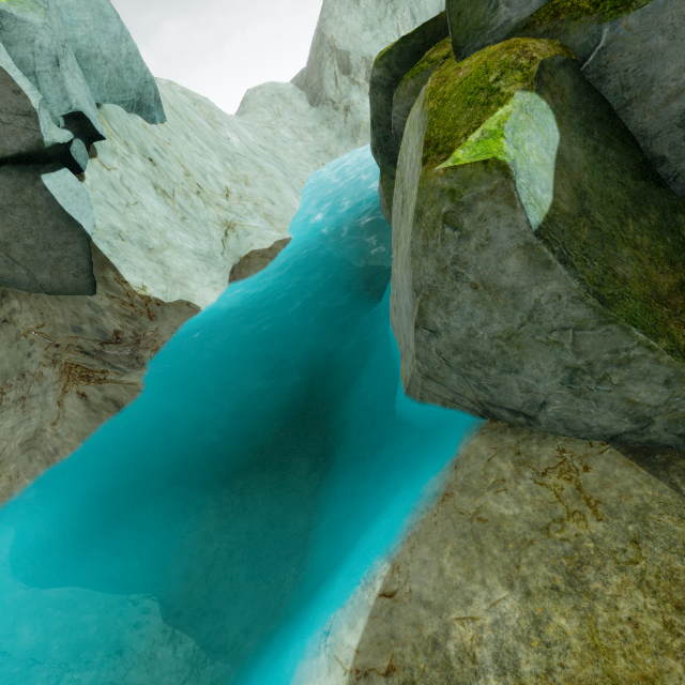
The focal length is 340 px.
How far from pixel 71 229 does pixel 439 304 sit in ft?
51.6

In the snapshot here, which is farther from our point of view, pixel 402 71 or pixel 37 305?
pixel 37 305

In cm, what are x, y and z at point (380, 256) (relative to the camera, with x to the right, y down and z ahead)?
(282, -640, 2542)

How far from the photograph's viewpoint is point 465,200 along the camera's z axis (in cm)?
469

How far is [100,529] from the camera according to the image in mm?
11789

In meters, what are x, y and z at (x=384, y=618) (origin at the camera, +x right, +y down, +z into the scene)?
(0.65, 4.27, 5.30)

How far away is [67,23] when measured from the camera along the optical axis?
14.3m

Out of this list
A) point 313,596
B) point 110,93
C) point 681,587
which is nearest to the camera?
point 681,587

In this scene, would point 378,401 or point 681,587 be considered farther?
point 378,401

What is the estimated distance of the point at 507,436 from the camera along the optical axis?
6.68 m

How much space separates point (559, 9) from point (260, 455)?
15.3 meters

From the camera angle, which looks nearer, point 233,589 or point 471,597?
point 471,597

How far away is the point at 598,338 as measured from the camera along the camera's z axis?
500 cm

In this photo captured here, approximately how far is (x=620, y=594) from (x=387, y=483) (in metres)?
5.32

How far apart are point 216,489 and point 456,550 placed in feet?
36.6

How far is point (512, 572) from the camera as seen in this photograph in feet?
16.6

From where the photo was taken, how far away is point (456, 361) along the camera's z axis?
6.42 m

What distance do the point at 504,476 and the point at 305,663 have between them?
4.49 m

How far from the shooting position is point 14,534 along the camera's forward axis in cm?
1092

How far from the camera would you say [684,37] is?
167 inches

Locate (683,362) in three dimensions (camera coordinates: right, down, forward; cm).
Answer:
(473, 27, 475)

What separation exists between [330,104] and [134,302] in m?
28.9

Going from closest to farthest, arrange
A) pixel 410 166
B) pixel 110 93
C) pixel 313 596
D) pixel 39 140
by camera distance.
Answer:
pixel 410 166 < pixel 313 596 < pixel 39 140 < pixel 110 93
